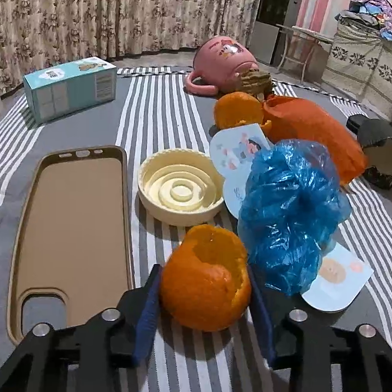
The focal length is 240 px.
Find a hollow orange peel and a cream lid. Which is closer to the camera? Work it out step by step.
Hollow orange peel: pixel (206, 283), depth: about 9.3 cm
Cream lid: pixel (180, 192), depth: about 16.4 cm
Comparison: 9.3 < 16.4
Closer: hollow orange peel
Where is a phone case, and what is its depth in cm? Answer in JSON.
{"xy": [76, 232], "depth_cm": 13.3}
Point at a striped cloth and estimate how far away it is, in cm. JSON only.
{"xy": [204, 391], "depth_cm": 9.0}
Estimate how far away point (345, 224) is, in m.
0.174
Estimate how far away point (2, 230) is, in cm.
12.1
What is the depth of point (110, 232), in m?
0.137
